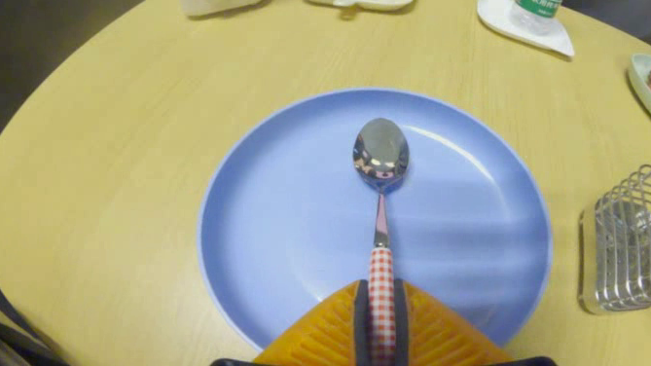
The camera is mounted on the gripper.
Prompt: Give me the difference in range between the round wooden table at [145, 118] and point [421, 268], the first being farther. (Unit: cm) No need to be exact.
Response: 9 centimetres.

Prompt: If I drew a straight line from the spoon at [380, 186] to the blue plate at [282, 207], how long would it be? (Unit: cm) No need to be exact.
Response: 6 centimetres.

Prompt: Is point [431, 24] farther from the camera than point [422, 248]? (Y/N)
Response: Y.

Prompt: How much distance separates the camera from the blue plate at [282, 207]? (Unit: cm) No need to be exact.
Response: 20 centimetres.

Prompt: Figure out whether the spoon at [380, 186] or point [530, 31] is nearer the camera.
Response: The spoon at [380, 186].

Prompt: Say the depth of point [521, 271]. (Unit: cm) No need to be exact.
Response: 16 centimetres.

